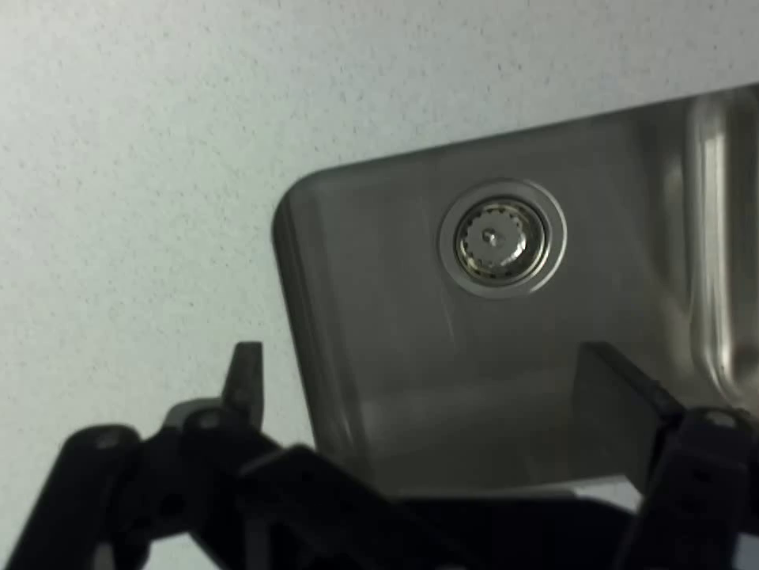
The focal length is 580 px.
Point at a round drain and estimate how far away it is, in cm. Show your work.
Location: (504, 222)
Endpoints: (439, 239), (564, 239)
Span in pixels = 564 - 439 = 125 px
True span ≈ 11.7 cm
Depth = focal length * true span / span in pixels = 580 * 11.7 / 125 = 54.3 cm
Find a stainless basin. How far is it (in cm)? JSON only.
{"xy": [658, 258], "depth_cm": 54.4}
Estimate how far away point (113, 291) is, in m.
0.417
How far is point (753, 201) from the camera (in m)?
0.491
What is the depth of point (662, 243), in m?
0.541
